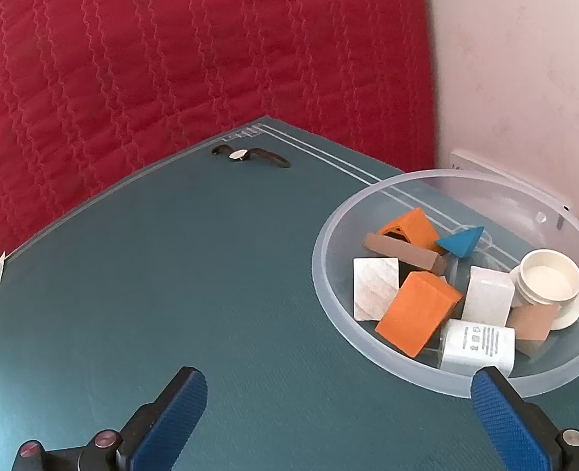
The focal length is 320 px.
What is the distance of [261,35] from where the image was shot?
0.57 meters

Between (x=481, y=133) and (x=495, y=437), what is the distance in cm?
87.4

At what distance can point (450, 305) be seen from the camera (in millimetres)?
154

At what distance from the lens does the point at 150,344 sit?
0.23 metres

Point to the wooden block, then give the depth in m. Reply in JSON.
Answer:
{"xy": [405, 254], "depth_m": 0.211}

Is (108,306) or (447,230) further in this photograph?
(108,306)

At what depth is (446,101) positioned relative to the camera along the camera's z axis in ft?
2.65

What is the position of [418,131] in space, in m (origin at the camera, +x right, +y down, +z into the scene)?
(0.356, -0.308, 0.846)

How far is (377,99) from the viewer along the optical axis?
2.447 ft

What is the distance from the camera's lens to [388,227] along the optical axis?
9.93 inches

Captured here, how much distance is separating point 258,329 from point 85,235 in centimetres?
36.4

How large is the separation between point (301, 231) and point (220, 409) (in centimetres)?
17.9

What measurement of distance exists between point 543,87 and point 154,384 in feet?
2.76

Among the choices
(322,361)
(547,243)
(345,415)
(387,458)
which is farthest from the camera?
(547,243)

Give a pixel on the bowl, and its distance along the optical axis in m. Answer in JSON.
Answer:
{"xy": [334, 305], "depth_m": 0.183}

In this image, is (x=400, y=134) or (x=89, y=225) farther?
(x=400, y=134)

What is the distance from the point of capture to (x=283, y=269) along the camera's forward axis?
270 millimetres

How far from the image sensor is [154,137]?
58.5 centimetres

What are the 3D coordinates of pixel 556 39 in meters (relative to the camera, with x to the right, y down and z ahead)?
(0.520, -0.445, 0.412)
